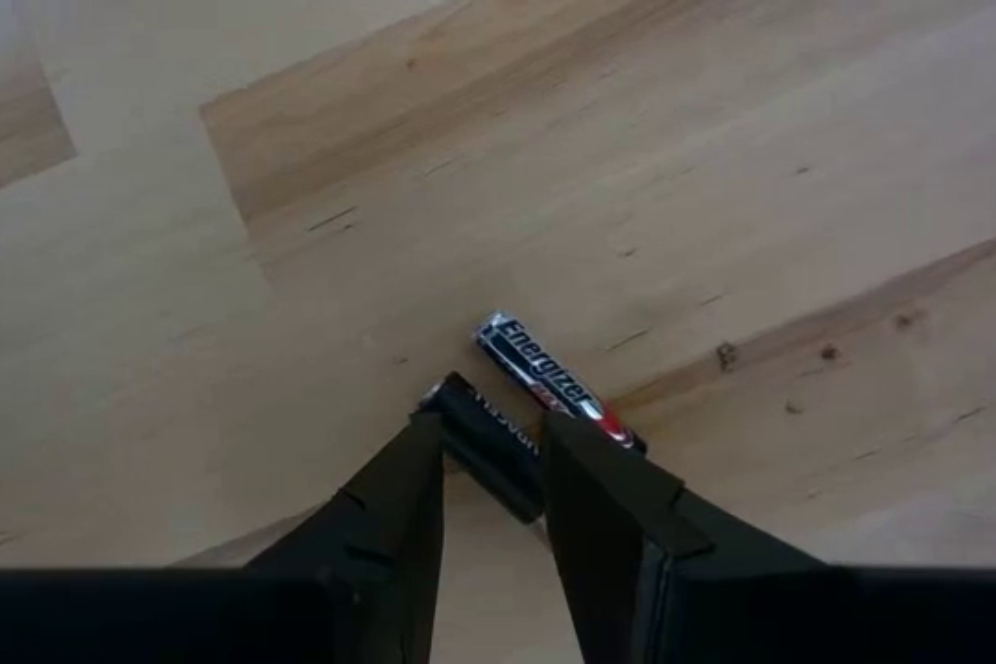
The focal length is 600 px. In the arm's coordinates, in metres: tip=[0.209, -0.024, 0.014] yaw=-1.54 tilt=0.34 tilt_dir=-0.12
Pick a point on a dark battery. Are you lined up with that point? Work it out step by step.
Dark battery: pixel (484, 439)
Going straight down, the gripper lands at: (473, 428)
Error right in the picture ≈ 0.002 m
Error up in the picture ≈ -0.002 m
Picture right, in the arm's axes = (cos(yaw), sin(yaw)) = (cos(-1.54), sin(-1.54)) = (0.031, -1.000)
Picture up, in the arm's axes = (-sin(yaw), cos(yaw)) = (1.000, 0.031)
Move = error right × picture right + error up × picture up = 0.002 × (0.031, -1.000) + (-0.002) × (1.000, 0.031) = (-0.002, -0.002) m
Target = tip + move = (0.209, -0.024) + (-0.002, -0.002) = (0.207, -0.026) m
Distance to move = √((-0.002)² + (-0.002)²) = 0.003 m
Lined up (within 0.02 m)? 0.003 < 0.02, so yes
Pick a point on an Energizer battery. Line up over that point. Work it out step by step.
Energizer battery: pixel (561, 384)
Going straight down, the gripper lands at: (473, 428)
Error right in the picture ≈ 0.018 m
Error up in the picture ≈ 0.009 m
Picture right, in the arm's axes = (cos(yaw), sin(yaw)) = (cos(-1.54), sin(-1.54)) = (0.031, -1.000)
Picture up, in the arm's axes = (-sin(yaw), cos(yaw)) = (1.000, 0.031)
Move = error right × picture right + error up × picture up = 0.018 × (0.031, -1.000) + 0.009 × (1.000, 0.031) = (0.010, -0.018) m
Target = tip + move = (0.209, -0.024) + (0.010, -0.018) = (0.219, -0.042) m
Distance to move = √(0.010² + (-0.018)²) = 0.021 m
Lined up already (within 0.02 m)? 0.021 ≥ 0.02, so no
